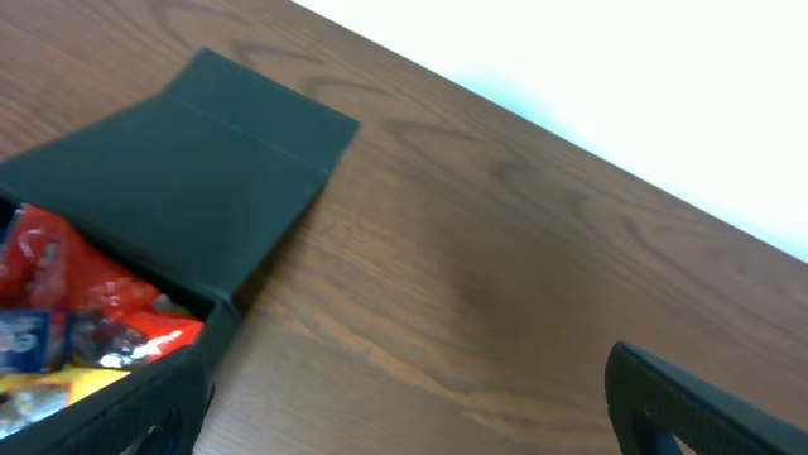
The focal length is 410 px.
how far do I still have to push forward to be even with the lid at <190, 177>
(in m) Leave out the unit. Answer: 0.265
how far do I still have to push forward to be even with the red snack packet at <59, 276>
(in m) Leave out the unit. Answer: 0.170
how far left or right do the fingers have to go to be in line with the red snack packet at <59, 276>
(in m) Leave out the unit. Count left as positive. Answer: +0.239
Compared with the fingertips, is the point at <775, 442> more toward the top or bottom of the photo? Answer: bottom
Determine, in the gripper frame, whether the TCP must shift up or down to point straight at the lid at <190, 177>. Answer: down
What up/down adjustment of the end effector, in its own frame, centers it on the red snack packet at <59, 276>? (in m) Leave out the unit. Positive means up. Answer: -0.079
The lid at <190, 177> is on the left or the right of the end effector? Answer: left
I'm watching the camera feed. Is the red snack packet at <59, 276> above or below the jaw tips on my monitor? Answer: above
